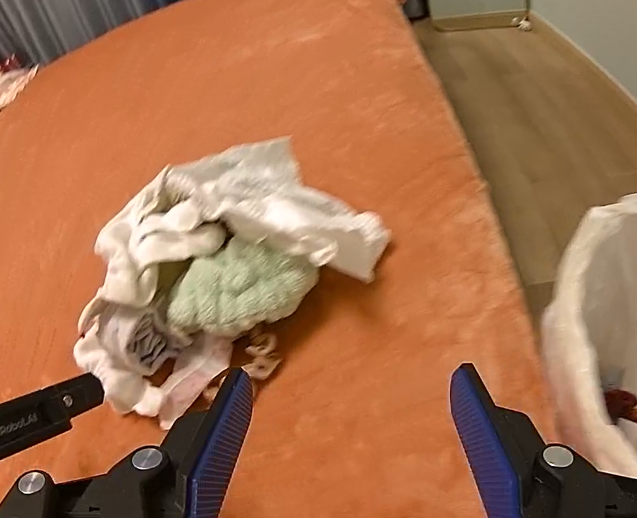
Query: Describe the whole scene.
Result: A pile of crumpled white and pale green fabric items sits on a wide, soft-looking orange surface. Black and blue gripper fingers reach in from the bottom of the view. A bin or basket with a whitish liner stands on the right, with a wood-look floor behind it.
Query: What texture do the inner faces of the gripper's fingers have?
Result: They are covered in fine parallel ridges.
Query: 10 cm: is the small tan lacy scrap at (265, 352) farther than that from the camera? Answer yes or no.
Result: Yes.
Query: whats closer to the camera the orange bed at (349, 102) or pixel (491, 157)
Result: The orange bed at (349, 102).
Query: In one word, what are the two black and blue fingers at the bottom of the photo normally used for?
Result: Gripping
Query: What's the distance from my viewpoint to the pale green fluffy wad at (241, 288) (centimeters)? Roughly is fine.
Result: 25 cm.
